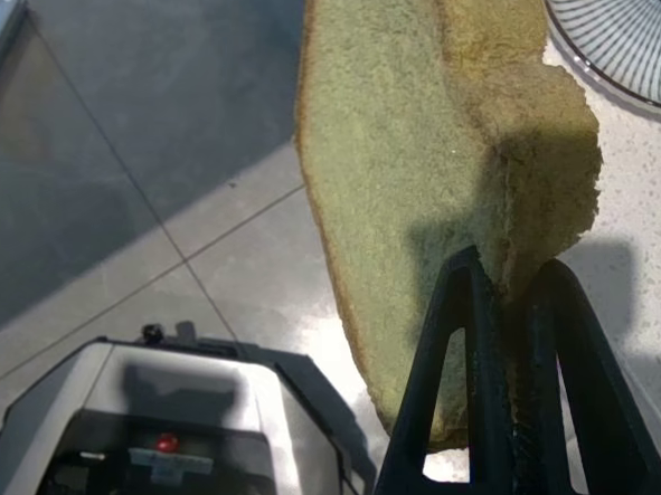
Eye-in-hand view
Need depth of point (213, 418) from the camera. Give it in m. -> 0.978 m.
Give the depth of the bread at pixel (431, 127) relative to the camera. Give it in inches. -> 5.6 in.
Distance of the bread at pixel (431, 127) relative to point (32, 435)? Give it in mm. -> 975 mm.
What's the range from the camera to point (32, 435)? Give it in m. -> 0.989 m.
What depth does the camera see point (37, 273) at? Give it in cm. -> 125.9 cm.
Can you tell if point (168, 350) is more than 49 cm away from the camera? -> Yes.
